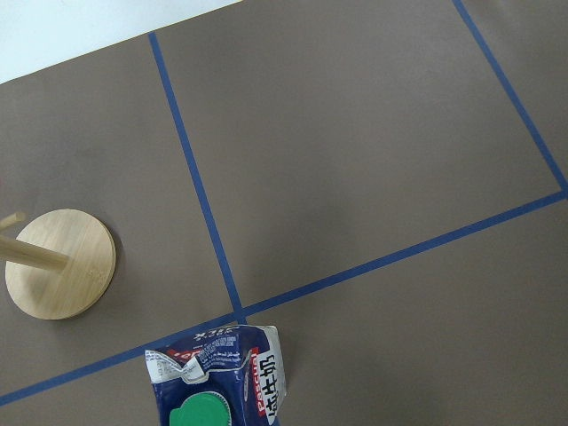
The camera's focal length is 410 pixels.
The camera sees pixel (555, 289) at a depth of 444 millimeters.
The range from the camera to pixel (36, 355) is 460 millimeters.
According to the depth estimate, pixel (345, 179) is 492 millimeters from the camera.
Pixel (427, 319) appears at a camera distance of 444 millimeters.
